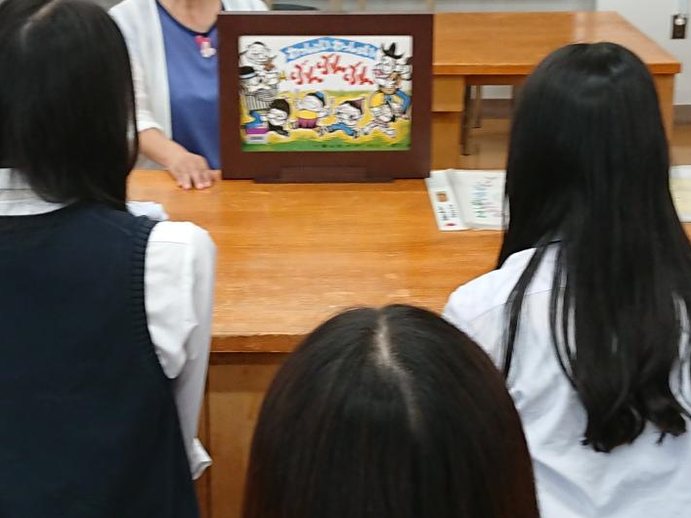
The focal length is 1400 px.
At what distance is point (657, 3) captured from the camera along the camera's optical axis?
5.66 metres

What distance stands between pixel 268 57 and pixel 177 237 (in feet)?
3.30

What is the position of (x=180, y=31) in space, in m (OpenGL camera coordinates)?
(-0.34, 0.47, -2.91)

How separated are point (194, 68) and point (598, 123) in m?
1.58

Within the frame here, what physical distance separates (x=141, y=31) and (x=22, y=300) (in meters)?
1.60

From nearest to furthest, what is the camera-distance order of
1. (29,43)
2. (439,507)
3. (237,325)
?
(439,507) < (29,43) < (237,325)

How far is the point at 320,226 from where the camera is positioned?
230 cm

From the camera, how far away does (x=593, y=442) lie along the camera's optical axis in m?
1.47

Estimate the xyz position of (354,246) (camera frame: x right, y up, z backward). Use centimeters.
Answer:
(1, 2, -219)

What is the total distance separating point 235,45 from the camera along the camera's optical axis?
2.34 metres

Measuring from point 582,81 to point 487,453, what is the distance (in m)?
0.76

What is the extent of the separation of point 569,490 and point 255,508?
0.74m

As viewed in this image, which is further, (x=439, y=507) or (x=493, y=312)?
(x=493, y=312)

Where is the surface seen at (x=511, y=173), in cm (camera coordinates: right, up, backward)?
(19, 10, -157)

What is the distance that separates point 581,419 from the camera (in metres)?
1.48

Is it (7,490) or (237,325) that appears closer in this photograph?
(7,490)

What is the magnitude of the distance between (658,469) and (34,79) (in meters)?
0.77

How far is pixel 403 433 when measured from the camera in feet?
2.62

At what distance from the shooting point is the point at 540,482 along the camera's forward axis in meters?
1.52

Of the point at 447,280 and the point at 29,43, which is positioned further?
the point at 447,280

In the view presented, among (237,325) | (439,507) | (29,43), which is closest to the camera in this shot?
(439,507)

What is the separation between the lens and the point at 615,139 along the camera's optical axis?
4.84 ft

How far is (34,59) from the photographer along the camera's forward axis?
1387 millimetres
